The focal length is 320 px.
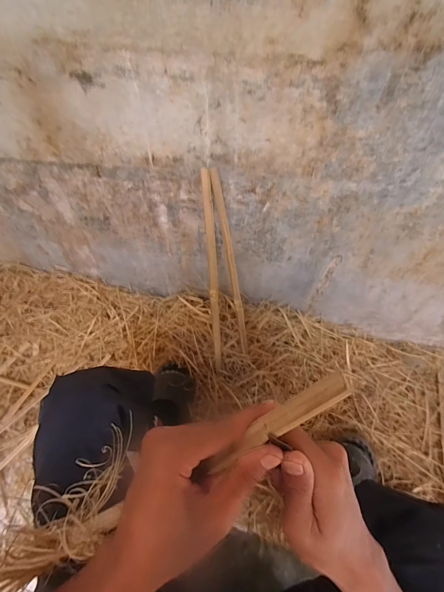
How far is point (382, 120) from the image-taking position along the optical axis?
0.50 m

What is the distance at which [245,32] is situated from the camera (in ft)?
1.41

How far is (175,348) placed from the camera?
37.48 inches

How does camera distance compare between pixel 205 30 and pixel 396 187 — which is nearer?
pixel 205 30

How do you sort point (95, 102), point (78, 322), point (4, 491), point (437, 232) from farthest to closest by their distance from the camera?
point (78, 322)
point (4, 491)
point (437, 232)
point (95, 102)

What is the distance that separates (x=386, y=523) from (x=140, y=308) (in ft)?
2.63

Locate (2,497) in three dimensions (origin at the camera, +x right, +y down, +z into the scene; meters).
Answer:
(-0.563, 0.519, 0.817)

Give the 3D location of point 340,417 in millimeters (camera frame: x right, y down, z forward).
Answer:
(327, 335, 875)

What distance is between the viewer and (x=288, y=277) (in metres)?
0.85

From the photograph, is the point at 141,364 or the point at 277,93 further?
the point at 141,364

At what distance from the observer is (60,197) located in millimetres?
729

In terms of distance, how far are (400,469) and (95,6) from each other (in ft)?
3.73

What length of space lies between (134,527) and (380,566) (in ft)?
0.68

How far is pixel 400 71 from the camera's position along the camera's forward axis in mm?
439

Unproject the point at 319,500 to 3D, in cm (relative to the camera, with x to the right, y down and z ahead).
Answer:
(7.3, 15.3, 23.8)

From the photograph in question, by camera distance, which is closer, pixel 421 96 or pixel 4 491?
pixel 421 96

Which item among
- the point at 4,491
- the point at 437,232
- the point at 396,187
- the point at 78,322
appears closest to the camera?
the point at 396,187

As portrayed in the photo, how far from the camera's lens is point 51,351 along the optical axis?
983 mm

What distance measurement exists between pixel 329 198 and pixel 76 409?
0.57m

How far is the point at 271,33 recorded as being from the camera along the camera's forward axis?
0.43 meters

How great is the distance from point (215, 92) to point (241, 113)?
0.166ft

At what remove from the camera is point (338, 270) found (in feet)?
2.64

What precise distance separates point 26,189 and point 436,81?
0.79m
